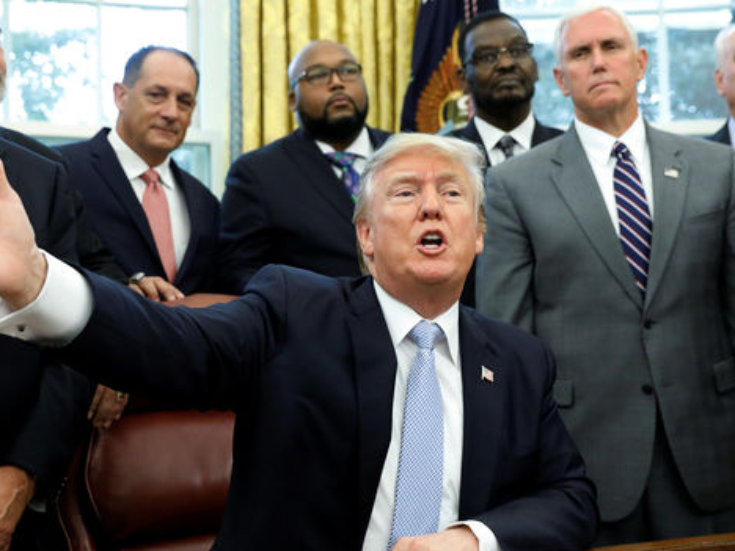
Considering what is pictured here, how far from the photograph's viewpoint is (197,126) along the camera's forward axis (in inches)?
221

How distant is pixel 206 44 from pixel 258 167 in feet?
6.99

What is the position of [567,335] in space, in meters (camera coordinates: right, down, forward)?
(0.48, 0.14, 2.71)

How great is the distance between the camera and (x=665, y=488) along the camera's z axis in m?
2.64

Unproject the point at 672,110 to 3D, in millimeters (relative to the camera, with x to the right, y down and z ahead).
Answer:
(1606, -867, 5897)

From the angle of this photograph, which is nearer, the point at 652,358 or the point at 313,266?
the point at 652,358

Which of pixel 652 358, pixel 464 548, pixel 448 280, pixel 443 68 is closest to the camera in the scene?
pixel 464 548

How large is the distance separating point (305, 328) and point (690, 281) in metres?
1.13

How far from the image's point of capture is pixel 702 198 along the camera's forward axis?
2.78 m

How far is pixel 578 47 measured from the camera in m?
3.03

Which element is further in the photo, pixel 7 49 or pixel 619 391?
pixel 7 49

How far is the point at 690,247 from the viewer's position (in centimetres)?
273

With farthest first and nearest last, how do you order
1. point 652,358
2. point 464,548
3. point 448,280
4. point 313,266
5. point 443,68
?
point 443,68 → point 313,266 → point 652,358 → point 448,280 → point 464,548

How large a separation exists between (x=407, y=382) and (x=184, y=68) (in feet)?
7.09

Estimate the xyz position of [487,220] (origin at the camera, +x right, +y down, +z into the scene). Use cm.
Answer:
(31, -14, 286)

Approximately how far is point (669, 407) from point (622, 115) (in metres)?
0.79

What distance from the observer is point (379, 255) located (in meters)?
2.13

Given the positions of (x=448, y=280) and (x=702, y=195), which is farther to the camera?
(x=702, y=195)

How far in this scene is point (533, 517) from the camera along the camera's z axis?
186 cm

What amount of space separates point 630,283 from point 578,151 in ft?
1.28

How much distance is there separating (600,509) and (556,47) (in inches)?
50.7

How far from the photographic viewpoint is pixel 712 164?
9.34ft

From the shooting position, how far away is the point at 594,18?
121 inches
